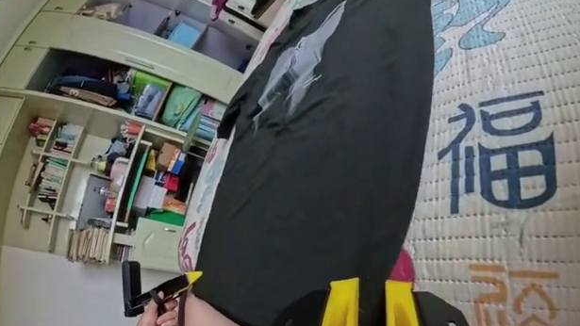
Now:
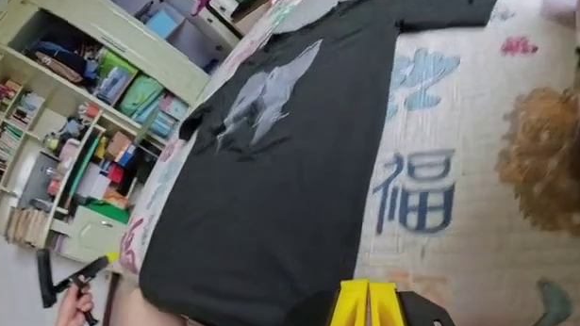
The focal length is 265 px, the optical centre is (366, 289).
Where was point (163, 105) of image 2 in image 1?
[205, 110]
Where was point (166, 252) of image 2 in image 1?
[215, 254]
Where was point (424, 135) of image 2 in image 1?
[496, 76]
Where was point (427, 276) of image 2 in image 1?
[530, 270]
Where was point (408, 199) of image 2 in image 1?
[491, 161]
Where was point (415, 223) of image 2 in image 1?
[505, 195]
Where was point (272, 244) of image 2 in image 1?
[319, 237]
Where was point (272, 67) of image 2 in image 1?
[298, 39]
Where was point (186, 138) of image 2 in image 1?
[227, 135]
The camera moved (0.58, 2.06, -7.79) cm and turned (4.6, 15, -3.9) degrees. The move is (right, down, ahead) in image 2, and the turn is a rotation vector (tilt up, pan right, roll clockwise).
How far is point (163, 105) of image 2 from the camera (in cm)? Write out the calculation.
Match in image 1: (205, 110)
Lens distortion: too large to triangulate
Estimated depth: about 206.3 cm
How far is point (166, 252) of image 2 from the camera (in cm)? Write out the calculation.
Match in image 1: (215, 254)
Lens distortion: too large to triangulate
Estimated depth: about 51.8 cm
